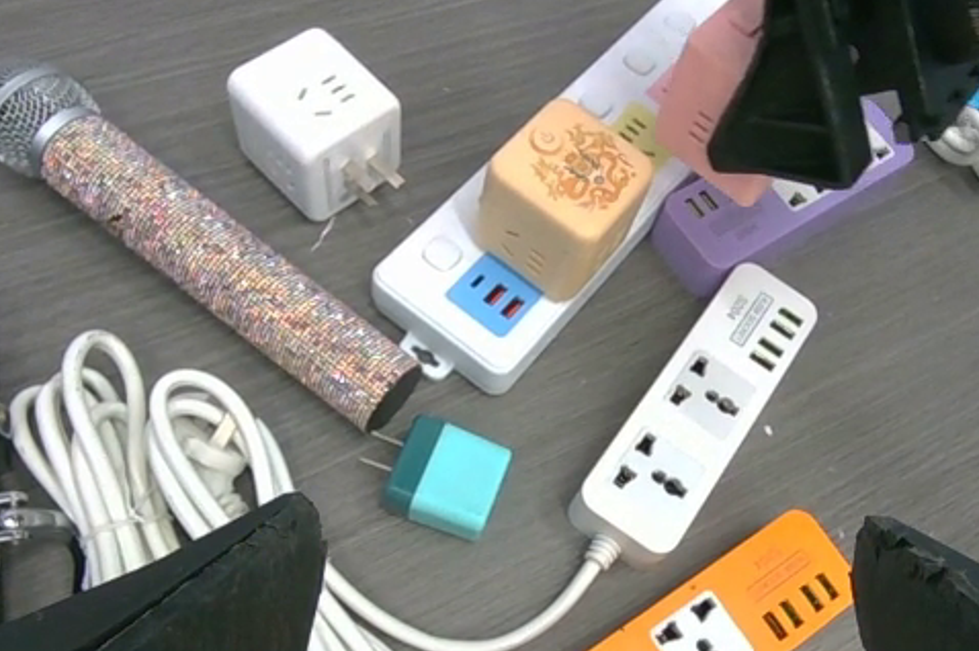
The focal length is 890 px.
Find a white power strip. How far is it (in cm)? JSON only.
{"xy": [658, 471], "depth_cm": 39.1}
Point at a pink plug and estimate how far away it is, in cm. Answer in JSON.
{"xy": [705, 76], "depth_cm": 36.8}
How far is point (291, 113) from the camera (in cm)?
38.8
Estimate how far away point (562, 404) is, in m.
0.426
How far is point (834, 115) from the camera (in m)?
0.312
